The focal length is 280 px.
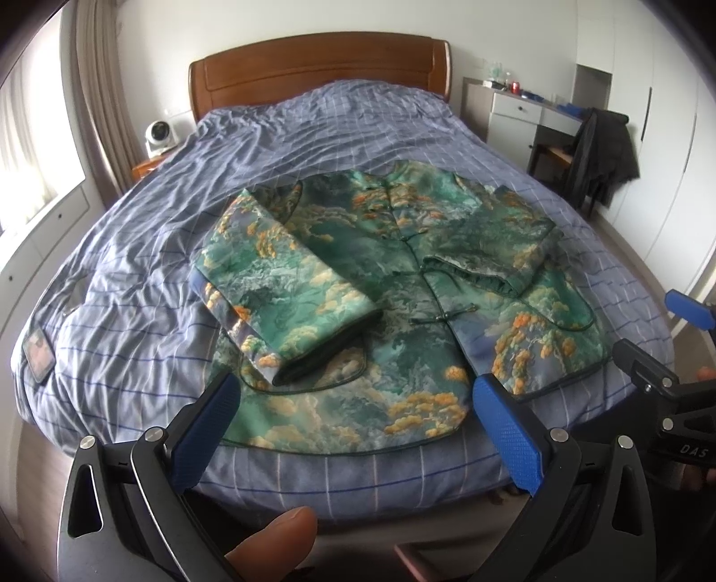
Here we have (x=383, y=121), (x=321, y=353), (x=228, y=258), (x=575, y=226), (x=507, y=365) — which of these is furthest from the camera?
(x=383, y=121)

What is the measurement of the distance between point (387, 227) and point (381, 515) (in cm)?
43.5

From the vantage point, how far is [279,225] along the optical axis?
41.3 centimetres

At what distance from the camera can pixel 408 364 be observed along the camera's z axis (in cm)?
26.8

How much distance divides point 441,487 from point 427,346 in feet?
0.518

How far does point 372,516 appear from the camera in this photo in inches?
9.27

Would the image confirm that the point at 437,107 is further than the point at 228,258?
Yes

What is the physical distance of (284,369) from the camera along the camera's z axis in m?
0.253

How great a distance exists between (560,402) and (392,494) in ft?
0.758

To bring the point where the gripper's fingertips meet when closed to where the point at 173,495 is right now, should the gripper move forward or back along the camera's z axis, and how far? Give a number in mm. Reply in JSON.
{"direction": "back", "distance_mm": 89}

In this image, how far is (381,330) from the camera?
11.73 inches

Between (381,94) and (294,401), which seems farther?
(381,94)

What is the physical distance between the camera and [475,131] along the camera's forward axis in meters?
1.601

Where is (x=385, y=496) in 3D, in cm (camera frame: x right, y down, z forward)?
(3.0, 20.6, 22.8)

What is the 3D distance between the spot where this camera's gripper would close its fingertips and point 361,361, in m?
0.145

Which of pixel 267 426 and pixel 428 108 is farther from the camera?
pixel 428 108

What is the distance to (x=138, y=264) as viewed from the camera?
44.9 centimetres

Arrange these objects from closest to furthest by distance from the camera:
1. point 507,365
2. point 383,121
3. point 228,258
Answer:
point 507,365 < point 228,258 < point 383,121

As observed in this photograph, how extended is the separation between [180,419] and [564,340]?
13.21 inches

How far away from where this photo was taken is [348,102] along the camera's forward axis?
49.03 inches

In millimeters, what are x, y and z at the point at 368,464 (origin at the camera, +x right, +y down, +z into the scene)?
(13, 169, 239)

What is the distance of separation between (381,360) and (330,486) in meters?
0.144

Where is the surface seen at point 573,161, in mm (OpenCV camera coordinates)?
(1505, -924, 1296)

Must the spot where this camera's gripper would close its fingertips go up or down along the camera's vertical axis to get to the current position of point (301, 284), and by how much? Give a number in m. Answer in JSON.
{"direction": "up", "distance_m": 0.048}

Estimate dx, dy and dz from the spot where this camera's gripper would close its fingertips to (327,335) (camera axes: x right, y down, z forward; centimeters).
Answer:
(-2.7, 0.4, 13.7)

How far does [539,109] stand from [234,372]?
2186mm

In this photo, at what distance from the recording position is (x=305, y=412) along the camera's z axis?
0.800 ft
